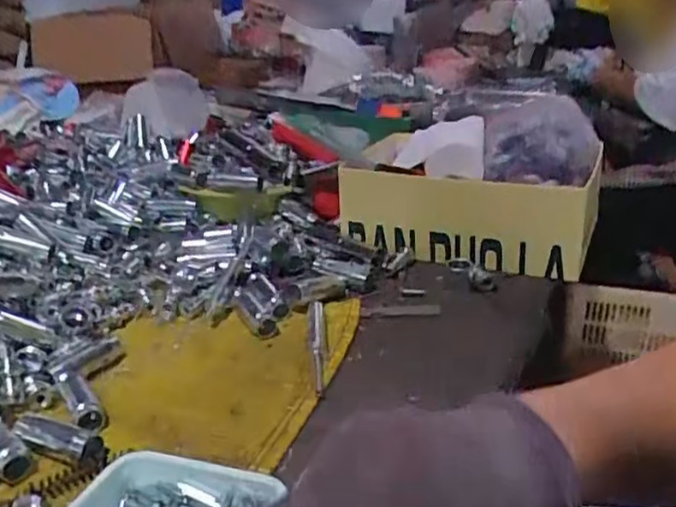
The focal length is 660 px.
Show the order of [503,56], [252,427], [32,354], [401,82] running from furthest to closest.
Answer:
1. [503,56]
2. [401,82]
3. [32,354]
4. [252,427]

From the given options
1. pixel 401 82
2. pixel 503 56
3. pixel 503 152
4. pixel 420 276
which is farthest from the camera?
pixel 503 56

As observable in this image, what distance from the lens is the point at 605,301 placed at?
1461 mm

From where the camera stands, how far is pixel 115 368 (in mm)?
598

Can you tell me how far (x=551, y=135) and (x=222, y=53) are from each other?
144.9 centimetres

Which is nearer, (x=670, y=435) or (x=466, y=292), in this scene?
(x=670, y=435)

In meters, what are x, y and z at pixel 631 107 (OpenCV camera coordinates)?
(0.924, -0.460, 2.066)

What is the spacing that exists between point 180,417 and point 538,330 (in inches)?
14.41

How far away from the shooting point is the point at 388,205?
799 mm

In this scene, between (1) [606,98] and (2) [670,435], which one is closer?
(2) [670,435]

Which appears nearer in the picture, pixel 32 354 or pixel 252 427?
pixel 252 427

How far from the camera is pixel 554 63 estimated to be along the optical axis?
2362 mm

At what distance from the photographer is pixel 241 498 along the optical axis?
0.403m

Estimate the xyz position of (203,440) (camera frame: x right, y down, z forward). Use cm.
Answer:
(-10.3, 14.4, 50.3)

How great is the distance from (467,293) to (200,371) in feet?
0.955

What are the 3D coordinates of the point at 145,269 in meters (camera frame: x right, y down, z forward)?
(-0.222, 0.018, 0.756)

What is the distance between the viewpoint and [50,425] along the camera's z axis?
500 millimetres

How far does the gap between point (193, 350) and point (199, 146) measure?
1.462 feet

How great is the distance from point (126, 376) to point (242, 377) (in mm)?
105

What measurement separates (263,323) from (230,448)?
0.173 metres

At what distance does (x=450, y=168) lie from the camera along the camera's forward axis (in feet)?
2.870

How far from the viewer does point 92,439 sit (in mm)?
483

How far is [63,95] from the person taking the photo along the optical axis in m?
1.288
